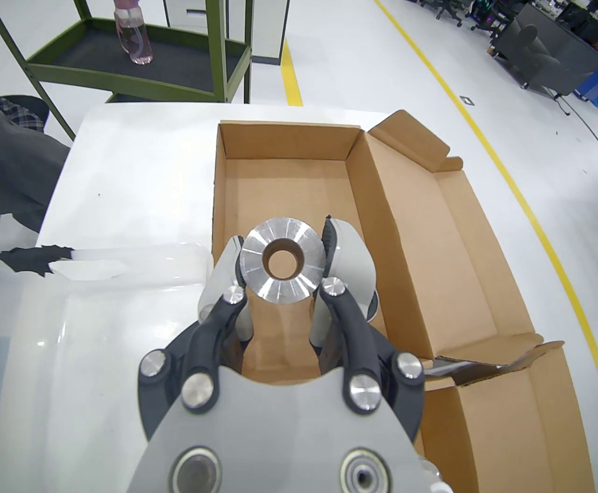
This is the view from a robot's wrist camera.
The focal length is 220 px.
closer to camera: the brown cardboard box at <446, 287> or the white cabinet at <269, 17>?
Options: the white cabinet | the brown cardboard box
the brown cardboard box

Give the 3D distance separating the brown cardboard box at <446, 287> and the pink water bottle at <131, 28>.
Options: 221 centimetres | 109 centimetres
109 centimetres

